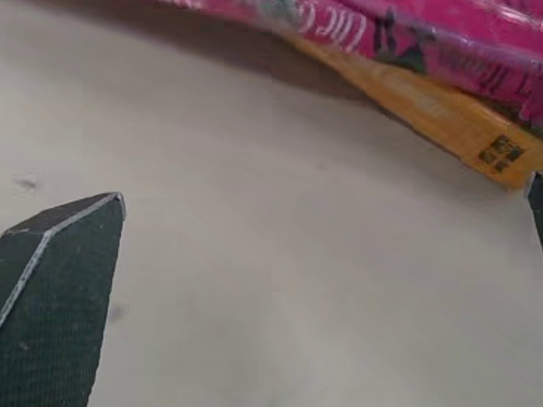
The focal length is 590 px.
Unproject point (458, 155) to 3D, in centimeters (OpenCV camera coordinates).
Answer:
(7.3, -1.9, 22.9)

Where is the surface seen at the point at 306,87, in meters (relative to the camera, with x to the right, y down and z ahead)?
(0.013, -0.044, 0.219)

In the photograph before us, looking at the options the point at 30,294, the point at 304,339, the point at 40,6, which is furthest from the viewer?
the point at 40,6

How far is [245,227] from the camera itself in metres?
0.163

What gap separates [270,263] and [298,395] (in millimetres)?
36

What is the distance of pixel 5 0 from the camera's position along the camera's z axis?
0.605ft

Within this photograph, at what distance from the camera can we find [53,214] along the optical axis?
0.271 ft

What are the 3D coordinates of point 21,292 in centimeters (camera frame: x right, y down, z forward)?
(-2.8, 1.0, 6.5)

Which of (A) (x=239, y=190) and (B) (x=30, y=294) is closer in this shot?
(B) (x=30, y=294)

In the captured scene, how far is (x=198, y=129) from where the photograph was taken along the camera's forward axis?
182 millimetres

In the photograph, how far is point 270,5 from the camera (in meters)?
0.188

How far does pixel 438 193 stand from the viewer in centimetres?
21.0

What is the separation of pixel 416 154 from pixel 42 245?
17.2cm

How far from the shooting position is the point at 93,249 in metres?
0.087

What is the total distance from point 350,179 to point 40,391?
141mm

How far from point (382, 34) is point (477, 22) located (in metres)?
0.039

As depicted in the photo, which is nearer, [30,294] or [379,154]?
[30,294]

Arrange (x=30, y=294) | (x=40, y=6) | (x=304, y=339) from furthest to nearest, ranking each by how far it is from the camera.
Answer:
(x=40, y=6) > (x=304, y=339) > (x=30, y=294)

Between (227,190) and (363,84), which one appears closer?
(227,190)

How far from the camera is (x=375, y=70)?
0.226 m

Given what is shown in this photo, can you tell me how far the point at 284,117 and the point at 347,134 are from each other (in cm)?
2.5

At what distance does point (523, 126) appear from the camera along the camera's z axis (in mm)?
227
